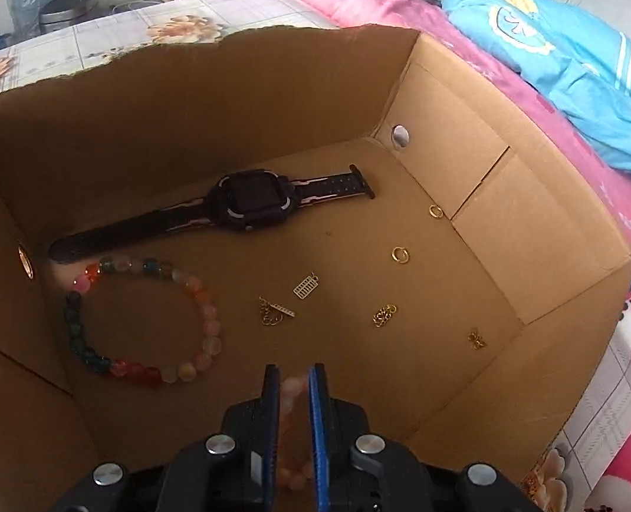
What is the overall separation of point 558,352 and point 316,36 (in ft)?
0.723

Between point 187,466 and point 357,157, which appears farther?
point 357,157

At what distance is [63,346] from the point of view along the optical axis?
0.155 m

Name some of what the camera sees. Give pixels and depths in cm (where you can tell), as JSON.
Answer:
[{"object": "blurred pink bead bracelet", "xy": [293, 461]}, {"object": "multicoloured bead bracelet", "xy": [204, 319]}, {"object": "open cardboard box", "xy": [558, 243], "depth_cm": 19.9}, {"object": "blue quilt", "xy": [558, 60], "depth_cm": 45.5}, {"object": "black watch", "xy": [252, 201], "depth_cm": 22.2}]

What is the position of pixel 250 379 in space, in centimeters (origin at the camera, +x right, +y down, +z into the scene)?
(-3.4, 6.4, 17.8)

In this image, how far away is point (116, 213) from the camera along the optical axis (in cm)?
20.7

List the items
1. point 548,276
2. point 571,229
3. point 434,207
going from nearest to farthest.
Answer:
point 571,229, point 548,276, point 434,207

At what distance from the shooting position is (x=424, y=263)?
9.90 inches

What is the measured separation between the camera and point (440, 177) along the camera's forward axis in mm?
275

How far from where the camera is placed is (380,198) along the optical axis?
0.274 metres

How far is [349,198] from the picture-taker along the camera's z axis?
26.5cm

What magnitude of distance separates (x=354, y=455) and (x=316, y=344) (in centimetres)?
12.7

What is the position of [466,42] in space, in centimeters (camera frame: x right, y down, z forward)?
(27.7, -39.4, 53.8)

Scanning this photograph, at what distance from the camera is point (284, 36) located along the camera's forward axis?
0.587 feet

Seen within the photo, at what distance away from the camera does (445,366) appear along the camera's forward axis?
0.698 ft

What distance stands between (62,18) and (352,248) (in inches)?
60.92
